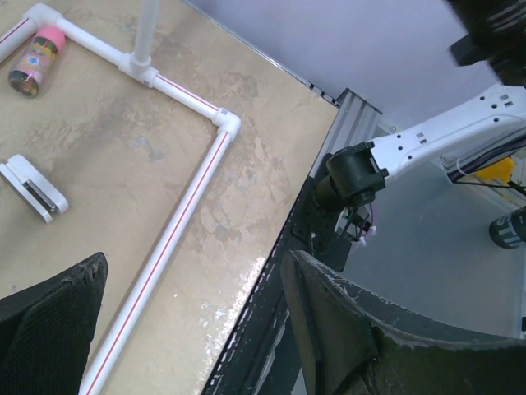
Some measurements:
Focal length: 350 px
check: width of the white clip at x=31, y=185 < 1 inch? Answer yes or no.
no
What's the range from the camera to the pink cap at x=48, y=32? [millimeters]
568 millimeters
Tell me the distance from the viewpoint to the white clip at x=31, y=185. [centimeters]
48 centimeters
